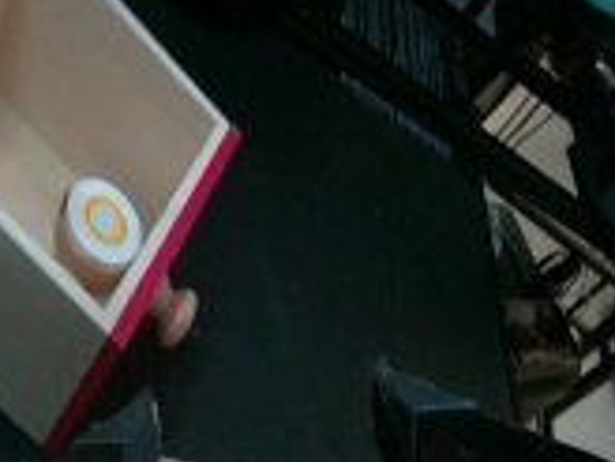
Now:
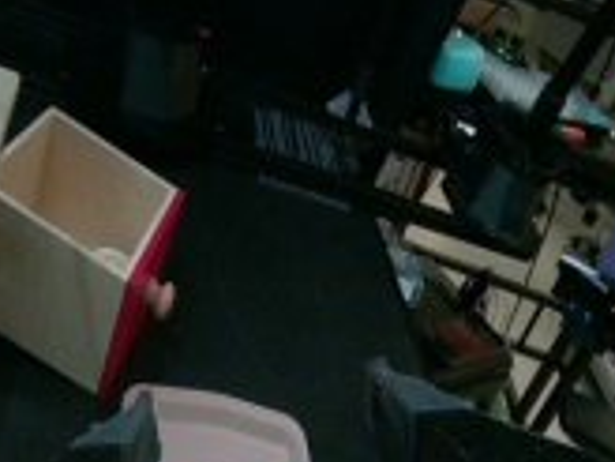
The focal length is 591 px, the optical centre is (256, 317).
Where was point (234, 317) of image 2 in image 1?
[279, 321]
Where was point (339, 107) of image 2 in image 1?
out of view
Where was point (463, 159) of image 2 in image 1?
[602, 121]
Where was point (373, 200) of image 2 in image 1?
[482, 152]
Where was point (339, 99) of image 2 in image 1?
out of view
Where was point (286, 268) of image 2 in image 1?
[362, 244]
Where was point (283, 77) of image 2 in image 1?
out of view
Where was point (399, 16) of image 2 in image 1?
out of view
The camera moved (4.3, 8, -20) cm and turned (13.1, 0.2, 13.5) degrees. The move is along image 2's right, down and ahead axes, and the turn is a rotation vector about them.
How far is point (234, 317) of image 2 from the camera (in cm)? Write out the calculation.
Same point in image 1: (279, 321)
Lens distortion: small
Without the rotation = (279, 321) rotated by (-13.1, -0.2, -13.5) degrees = (294, 452)
Shift in y = 452 - 317 = 135 px
Pixels from centre = 452 - 317 = 135 px
Depth = (focal length * move down - pixels from centre * move ahead) / shift = (591 * 8 - 135 * (-20)) / 135 = (4728 - (-2700)) / 135 = 7428 / 135 = 55.0 cm
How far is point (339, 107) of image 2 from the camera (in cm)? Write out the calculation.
Same point in image 1: out of view, so can't triangulate
Estimated depth ~ 90.9 cm
